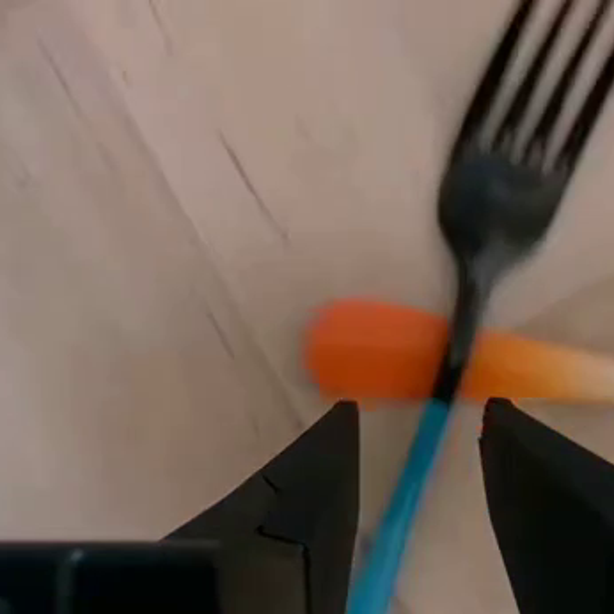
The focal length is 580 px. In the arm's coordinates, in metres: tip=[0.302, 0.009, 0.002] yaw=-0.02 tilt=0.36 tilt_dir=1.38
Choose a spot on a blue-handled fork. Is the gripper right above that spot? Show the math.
Blue-handled fork: at (469, 309)
Spot straight below the gripper: (418, 411)
Gap right in the image ≈ 0.011 m
Gap up in the image ≈ 0.022 m
Image right, in the arm's axes = (cos(yaw), sin(yaw)) = (cos(-0.02), sin(-0.02)) = (1.000, -0.020)
Image up, in the arm's axes = (-sin(yaw), cos(yaw)) = (0.020, 1.000)
Move = gap right × image right + gap up × image up = 0.011 × (1.000, -0.020) + 0.022 × (0.020, 1.000) = (0.011, 0.022) m
Goal = tip + move = (0.302, 0.009) + (0.011, 0.022) = (0.313, 0.031) m
Distance to move = √(0.011² + 0.022²) = 0.025 m
Lined up (within 0.02 m)? 0.025 ≥ 0.02, so no
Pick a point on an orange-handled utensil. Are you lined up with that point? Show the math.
Orange-handled utensil: at (519, 362)
Spot straight below the gripper: (418, 411)
Gap right in the image ≈ 0.021 m
Gap up in the image ≈ 0.010 m
Image right, in the arm's axes = (cos(yaw), sin(yaw)) = (cos(-0.02), sin(-0.02)) = (1.000, -0.020)
Image up, in the arm's axes = (-sin(yaw), cos(yaw)) = (0.020, 1.000)
Move = gap right × image right + gap up × image up = 0.021 × (1.000, -0.020) + 0.010 × (0.020, 1.000) = (0.021, 0.010) m
Goal = tip + move = (0.302, 0.009) + (0.021, 0.010) = (0.323, 0.019) m
Distance to move = √(0.021² + 0.010²) = 0.023 m
Lined up (within 0.02 m)? 0.023 ≥ 0.02, so no
